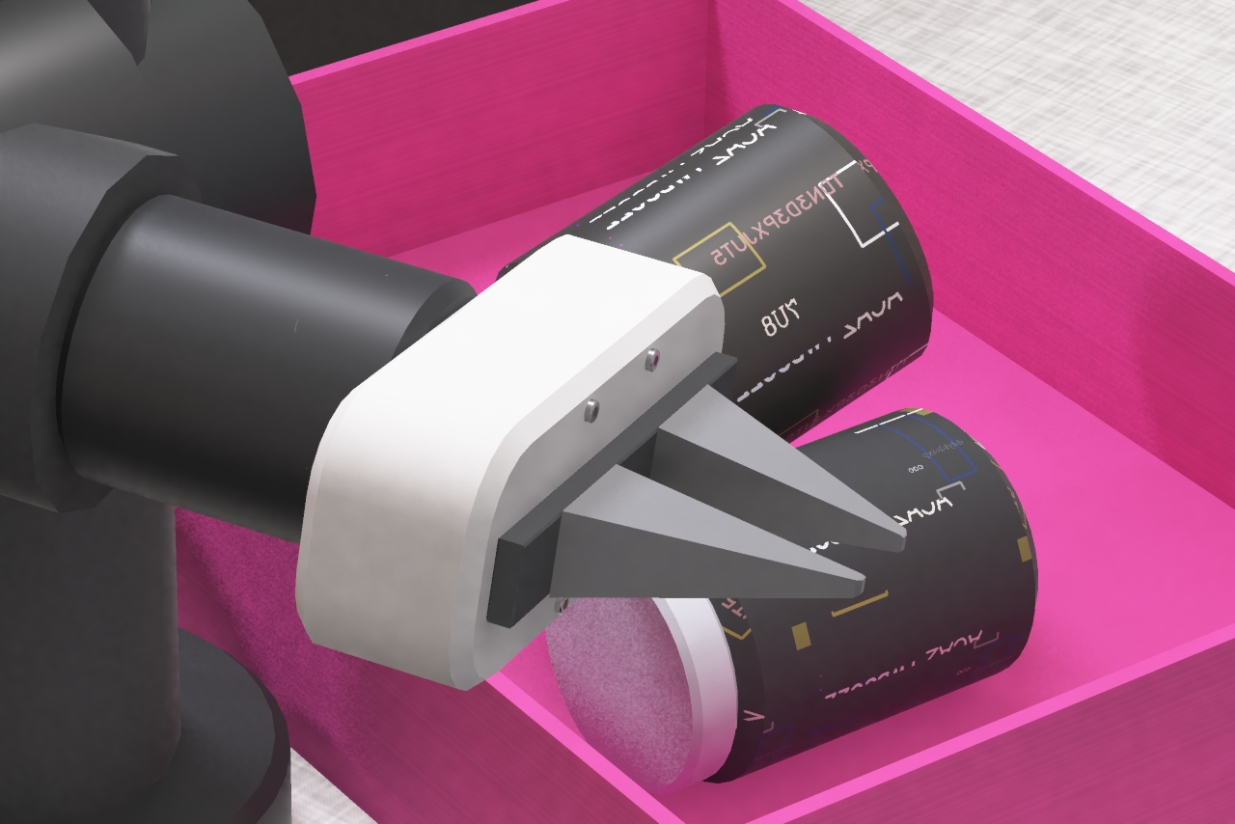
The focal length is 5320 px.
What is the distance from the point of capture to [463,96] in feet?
5.51

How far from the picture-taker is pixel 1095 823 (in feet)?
4.54

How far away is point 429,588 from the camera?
106.8 centimetres

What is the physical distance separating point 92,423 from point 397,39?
2.997 ft

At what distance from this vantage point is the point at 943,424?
1.46m

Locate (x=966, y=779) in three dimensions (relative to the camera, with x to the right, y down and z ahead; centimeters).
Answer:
(8.8, 9.3, 134.4)

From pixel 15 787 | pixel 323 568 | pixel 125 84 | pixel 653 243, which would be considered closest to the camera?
pixel 323 568

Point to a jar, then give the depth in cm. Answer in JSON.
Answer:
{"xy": [814, 656], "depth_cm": 141.2}

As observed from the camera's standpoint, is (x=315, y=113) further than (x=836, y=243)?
Yes

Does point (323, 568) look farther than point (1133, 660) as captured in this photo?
No

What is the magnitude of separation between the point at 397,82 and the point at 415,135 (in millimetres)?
22

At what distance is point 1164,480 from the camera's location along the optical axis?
5.204 feet

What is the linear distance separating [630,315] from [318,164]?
53.6cm

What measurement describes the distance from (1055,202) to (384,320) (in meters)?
0.52

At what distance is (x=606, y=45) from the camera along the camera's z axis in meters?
1.71

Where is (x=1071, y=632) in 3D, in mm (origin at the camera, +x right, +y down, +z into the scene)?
(129, 63, 1515)

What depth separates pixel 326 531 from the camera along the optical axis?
3.521 ft

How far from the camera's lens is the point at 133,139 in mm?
1167
